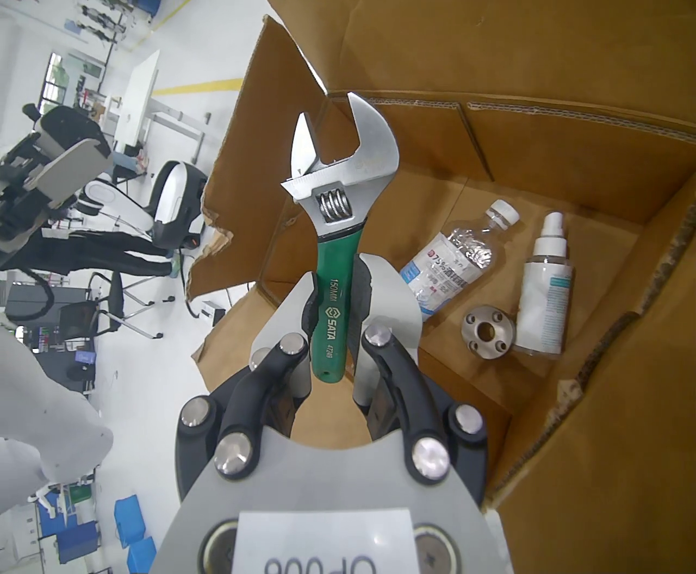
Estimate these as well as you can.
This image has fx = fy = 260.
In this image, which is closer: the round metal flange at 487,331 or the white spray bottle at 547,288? white spray bottle
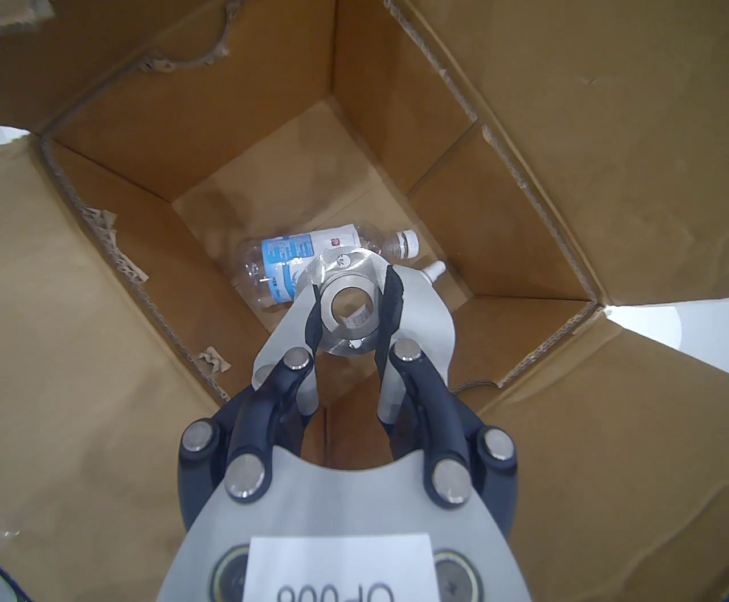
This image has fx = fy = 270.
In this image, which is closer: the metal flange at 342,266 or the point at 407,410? point at 407,410
